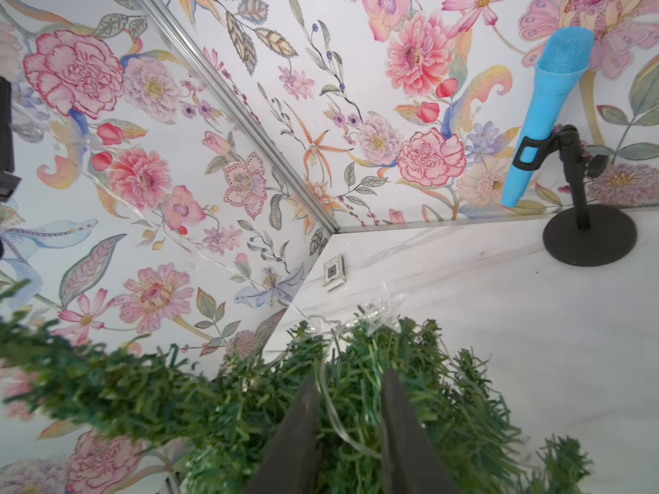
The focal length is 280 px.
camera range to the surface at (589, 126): 37.0 centimetres
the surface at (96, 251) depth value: 61.4 centimetres
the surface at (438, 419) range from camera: 13.7 centimetres
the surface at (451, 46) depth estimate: 39.2 centimetres
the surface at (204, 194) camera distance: 74.0 centimetres
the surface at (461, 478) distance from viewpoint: 13.3 centimetres
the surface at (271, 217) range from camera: 86.0 centimetres
